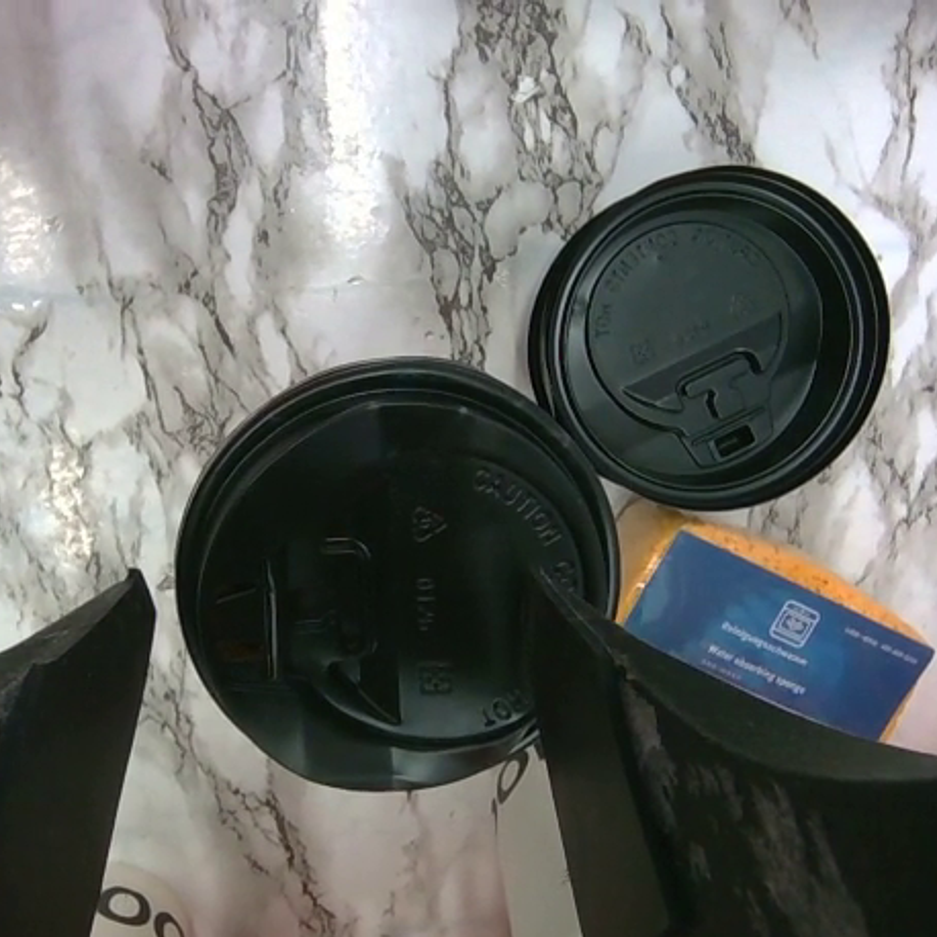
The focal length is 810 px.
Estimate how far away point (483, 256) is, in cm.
25.4
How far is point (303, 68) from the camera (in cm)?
23.9
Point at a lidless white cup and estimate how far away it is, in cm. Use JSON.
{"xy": [541, 905], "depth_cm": 20.8}
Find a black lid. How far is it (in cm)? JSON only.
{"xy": [710, 326], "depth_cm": 23.0}
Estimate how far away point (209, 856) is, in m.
0.300
